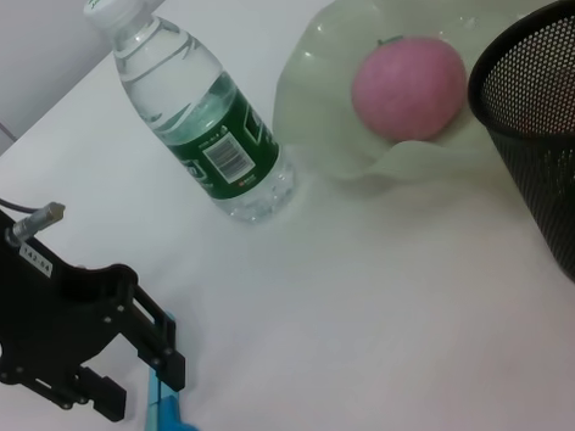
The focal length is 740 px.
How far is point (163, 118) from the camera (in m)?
0.445
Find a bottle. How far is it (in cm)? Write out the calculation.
Pixel: (197, 132)
Edges: (151, 129), (225, 71)
Span in pixels = sqrt((225 - 151)**2 + (129 - 71)**2) = 94 px
True span ~ 5.8 cm
Distance = focal length * true span / span in pixels = 740 * 5.8 / 94 = 45.7 cm
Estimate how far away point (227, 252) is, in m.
0.486
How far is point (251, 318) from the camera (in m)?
0.431
